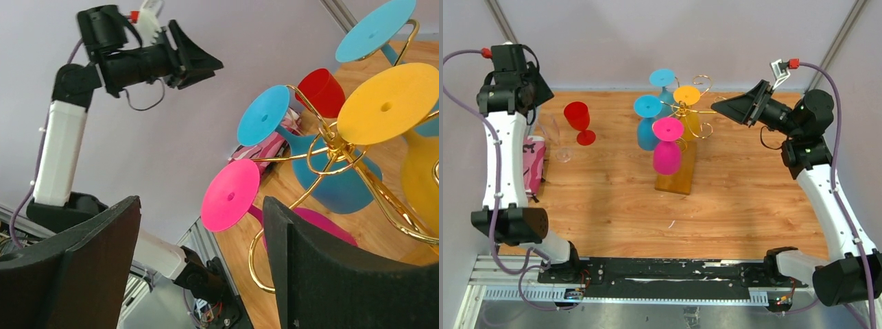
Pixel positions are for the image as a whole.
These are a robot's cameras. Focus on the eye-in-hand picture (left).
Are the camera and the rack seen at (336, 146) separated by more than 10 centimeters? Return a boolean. True
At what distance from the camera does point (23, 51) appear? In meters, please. 0.680 meters.
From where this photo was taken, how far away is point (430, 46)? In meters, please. 0.645 meters.
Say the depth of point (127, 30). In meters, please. 0.519 meters.
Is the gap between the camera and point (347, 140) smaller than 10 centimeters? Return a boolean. False
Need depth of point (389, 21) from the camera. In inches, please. 10.2 inches.
